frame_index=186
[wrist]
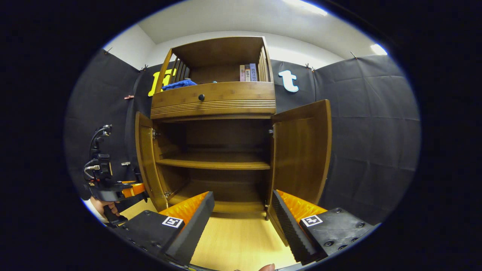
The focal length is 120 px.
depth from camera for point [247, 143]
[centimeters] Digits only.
84.7
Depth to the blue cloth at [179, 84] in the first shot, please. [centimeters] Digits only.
46.5
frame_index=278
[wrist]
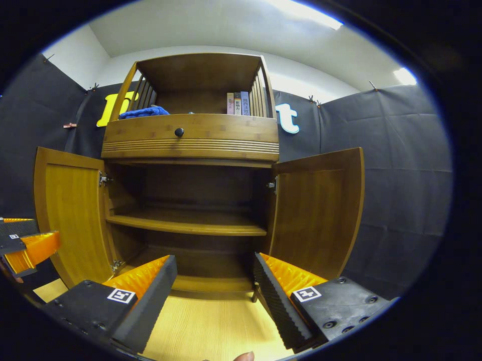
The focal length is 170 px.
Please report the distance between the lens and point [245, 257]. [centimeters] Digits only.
76.7
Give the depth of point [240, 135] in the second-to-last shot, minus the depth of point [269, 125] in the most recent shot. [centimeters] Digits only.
38.1
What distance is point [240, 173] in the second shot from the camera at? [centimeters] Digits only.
84.1
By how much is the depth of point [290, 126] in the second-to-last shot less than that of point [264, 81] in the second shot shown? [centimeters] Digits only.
19.4
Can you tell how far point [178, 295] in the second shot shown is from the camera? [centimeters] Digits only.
47.0
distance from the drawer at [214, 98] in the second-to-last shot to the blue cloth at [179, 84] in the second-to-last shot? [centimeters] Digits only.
22.8
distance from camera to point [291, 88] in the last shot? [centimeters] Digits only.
120.3
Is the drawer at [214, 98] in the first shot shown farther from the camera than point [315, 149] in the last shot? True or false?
false
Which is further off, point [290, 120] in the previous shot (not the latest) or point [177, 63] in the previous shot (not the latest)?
point [177, 63] in the previous shot (not the latest)
